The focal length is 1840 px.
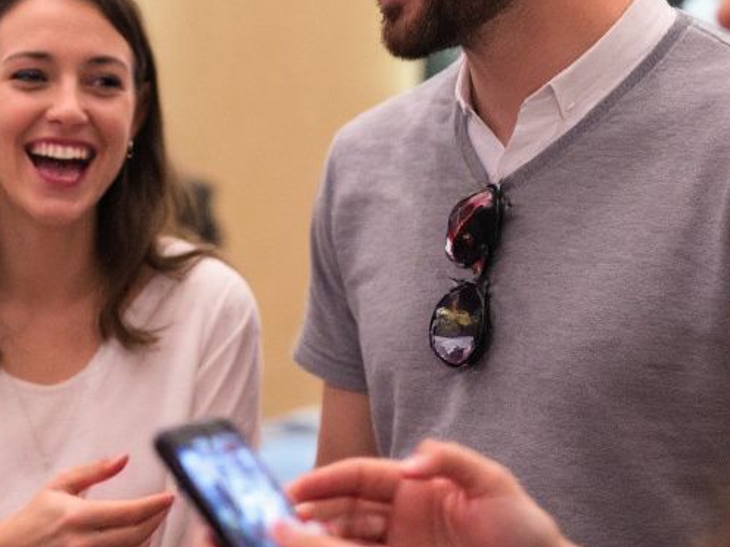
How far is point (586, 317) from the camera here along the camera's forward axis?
186 centimetres

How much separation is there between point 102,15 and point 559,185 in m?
0.80

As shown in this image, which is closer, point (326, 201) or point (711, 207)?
point (711, 207)

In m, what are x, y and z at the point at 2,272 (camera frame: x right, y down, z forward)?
(-0.48, 0.00, 2.41)

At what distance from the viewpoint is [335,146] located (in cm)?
221

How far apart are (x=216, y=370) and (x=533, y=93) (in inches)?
23.0

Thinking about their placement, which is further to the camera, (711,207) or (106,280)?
(106,280)

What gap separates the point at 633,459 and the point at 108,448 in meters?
0.70

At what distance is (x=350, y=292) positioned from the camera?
7.00 feet

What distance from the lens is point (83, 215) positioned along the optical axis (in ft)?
7.96

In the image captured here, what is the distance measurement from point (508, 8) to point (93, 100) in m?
0.66

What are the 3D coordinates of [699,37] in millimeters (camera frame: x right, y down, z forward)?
(351, -251, 2005)

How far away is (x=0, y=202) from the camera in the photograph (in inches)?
96.8

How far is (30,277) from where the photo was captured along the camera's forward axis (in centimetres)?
240

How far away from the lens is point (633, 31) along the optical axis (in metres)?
1.98

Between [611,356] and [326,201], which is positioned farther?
[326,201]

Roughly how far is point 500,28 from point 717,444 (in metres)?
0.49

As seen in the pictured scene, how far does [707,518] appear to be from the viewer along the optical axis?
6.06ft

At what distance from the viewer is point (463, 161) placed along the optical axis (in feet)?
6.68

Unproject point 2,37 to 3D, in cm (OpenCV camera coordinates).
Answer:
(-49, -32, 244)

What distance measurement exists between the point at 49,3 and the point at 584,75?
82 cm
